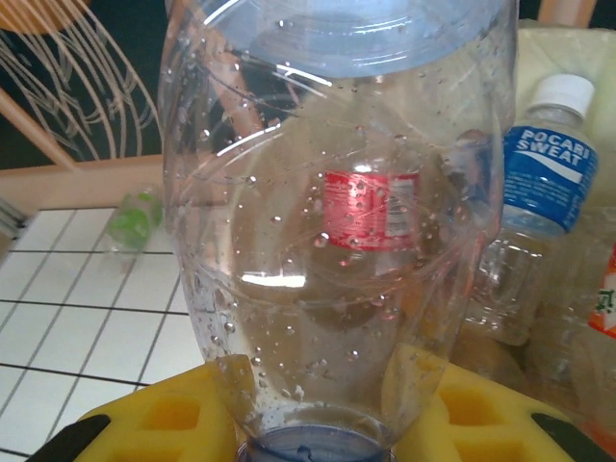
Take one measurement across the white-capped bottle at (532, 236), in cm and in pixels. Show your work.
Physical span ~ 16.5 cm
Endpoints: (509, 344), (568, 74)
Apparent span = sqrt((568 - 509)**2 + (344 - 74)**2) = 276 px
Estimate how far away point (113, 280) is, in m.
0.61
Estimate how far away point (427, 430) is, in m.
0.06
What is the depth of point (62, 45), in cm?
44.7
